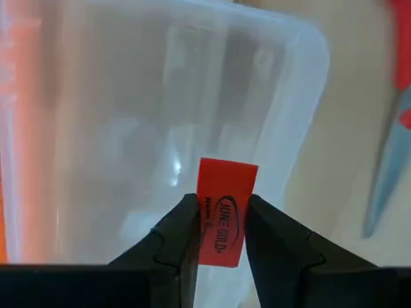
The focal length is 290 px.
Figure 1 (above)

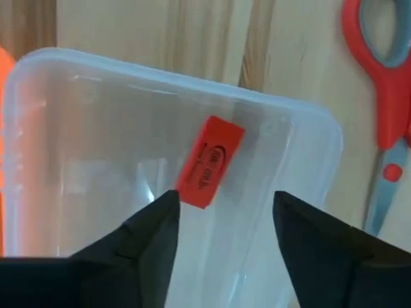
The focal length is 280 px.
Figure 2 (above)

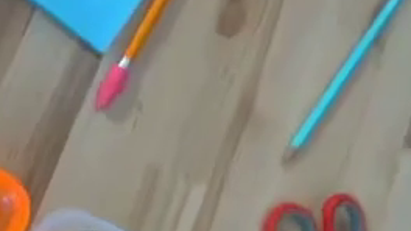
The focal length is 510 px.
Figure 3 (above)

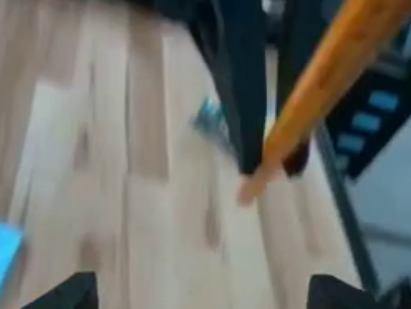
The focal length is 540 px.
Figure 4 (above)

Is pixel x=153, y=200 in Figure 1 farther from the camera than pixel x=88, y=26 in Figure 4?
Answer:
No.
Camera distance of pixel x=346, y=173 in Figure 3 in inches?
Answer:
14.0 inches.
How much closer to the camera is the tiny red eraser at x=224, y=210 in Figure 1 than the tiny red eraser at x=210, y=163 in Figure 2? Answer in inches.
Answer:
1.7 inches.
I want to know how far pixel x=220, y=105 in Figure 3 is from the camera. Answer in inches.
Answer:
12.7 inches.
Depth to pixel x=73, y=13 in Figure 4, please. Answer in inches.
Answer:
25.4 inches.
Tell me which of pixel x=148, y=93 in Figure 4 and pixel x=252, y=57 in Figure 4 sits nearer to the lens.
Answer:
Pixel x=252, y=57 in Figure 4.
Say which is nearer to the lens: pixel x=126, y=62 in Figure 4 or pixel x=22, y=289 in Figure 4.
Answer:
Pixel x=22, y=289 in Figure 4.
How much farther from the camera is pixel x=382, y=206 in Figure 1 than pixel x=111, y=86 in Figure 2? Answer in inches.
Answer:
1.9 inches.
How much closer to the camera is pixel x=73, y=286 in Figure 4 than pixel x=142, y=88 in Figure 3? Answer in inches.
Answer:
8.1 inches.
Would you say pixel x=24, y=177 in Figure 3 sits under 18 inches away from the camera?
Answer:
Yes.
